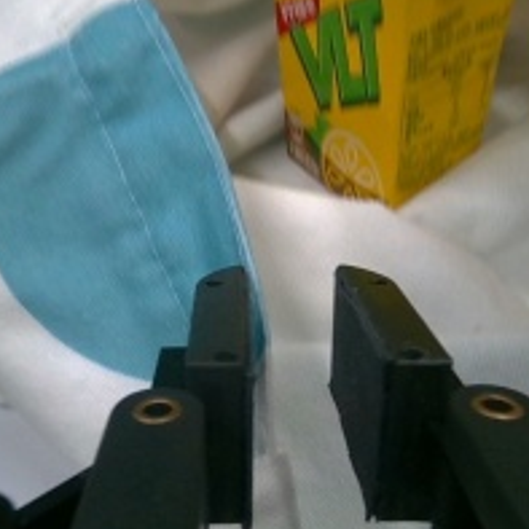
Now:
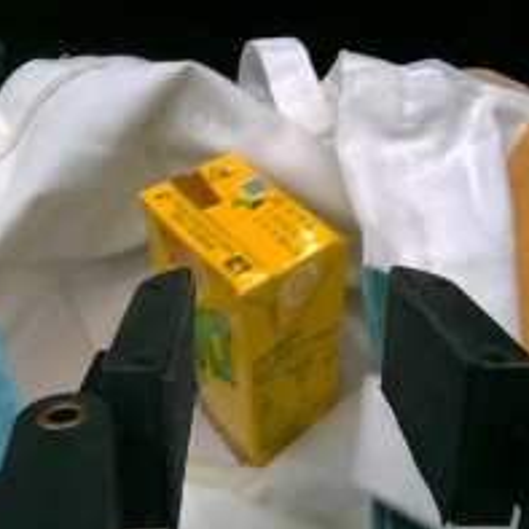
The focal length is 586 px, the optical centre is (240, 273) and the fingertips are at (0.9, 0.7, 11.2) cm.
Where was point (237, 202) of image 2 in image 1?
out of view
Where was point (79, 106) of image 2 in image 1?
out of view
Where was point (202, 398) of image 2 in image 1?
[320, 156]
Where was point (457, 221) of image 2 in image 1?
out of view
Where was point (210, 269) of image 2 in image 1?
out of view
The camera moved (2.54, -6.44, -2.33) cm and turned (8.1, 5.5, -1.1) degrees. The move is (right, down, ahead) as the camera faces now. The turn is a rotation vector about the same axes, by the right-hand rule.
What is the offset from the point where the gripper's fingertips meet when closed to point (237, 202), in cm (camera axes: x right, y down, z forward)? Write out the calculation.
In image 1: out of view, so can't triangulate
Depth by eye: about 19.1 cm
Right of the camera = (x - centre x) * depth / focal length = (237 - 240) * 19.1 / 586 = -0.1 cm
Down from the camera = (y - centre y) * depth / focal length = (202 - 273) * 19.1 / 586 = -2.3 cm
From the fingertips = (right, down, depth) - fingertips = (-0.1, -2.3, 19.1) - (0.9, 0.7, 11.2) = (-1.0, -3.0, 7.9) cm
Is that point where the fingertips would close? no
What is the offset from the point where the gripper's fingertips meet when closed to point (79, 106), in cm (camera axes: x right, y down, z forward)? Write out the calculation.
In image 1: out of view, so can't triangulate
Depth by eye: about 22.9 cm
Right of the camera = (x - centre x) * depth / focal length = (79 - 240) * 22.9 / 586 = -6.3 cm
Down from the camera = (y - centre y) * depth / focal length = (106 - 273) * 22.9 / 586 = -6.5 cm
From the fingertips = (right, down, depth) - fingertips = (-6.3, -6.5, 22.9) - (0.9, 0.7, 11.2) = (-7.2, -7.2, 11.7) cm
Is that point where the fingertips would close? no
